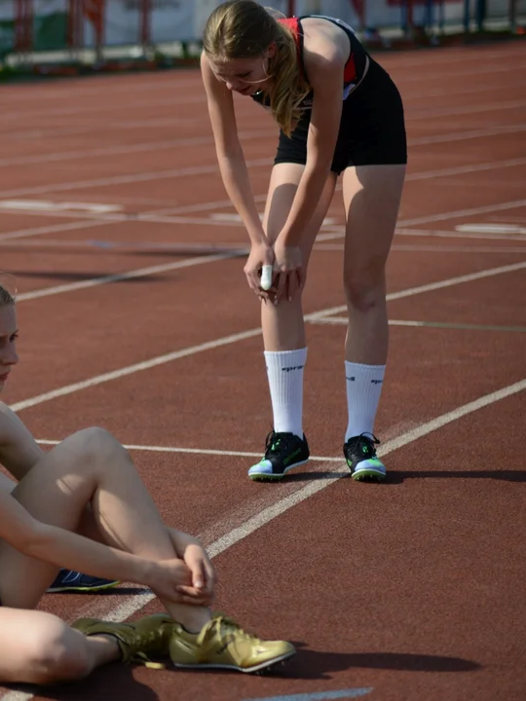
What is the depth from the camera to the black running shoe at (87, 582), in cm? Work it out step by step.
Edges: (52, 582), (119, 581)
True span across the view ≈ 21.5 cm
Apparent span = √((119 − 52)² + (582 − 581)²) = 67 px
Focal length ≈ 3040 px
Depth = focal length × true span ÷ apparent span = 3040 × 21.5 ÷ 67 = 975.5 cm
